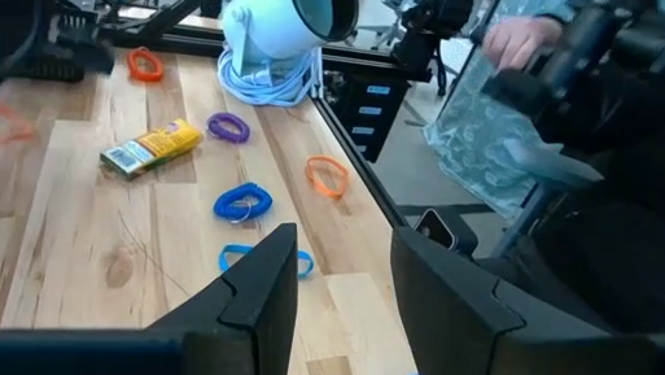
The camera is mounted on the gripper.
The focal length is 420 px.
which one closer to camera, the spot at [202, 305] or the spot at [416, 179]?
spot at [202, 305]
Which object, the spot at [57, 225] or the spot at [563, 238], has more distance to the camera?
spot at [563, 238]
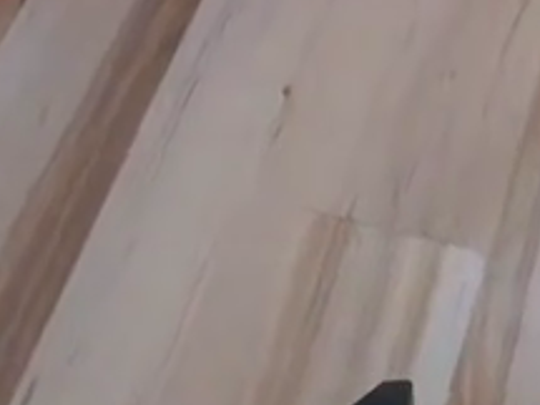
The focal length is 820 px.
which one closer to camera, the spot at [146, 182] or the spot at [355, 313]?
spot at [355, 313]
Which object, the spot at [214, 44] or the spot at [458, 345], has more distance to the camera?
spot at [214, 44]
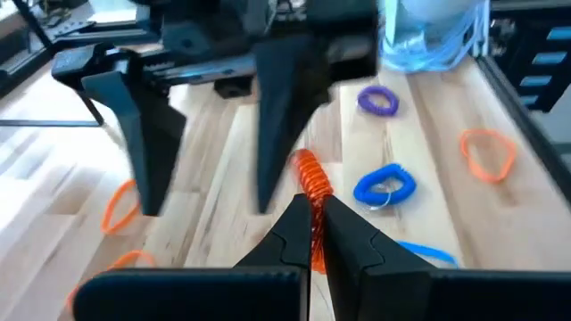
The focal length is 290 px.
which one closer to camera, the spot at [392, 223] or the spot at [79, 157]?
spot at [392, 223]
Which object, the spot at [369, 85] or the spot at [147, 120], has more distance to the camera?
spot at [369, 85]
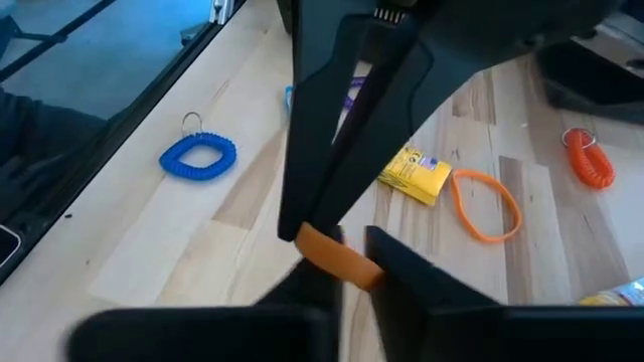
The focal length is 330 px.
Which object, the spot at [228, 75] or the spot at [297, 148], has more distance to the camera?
spot at [228, 75]
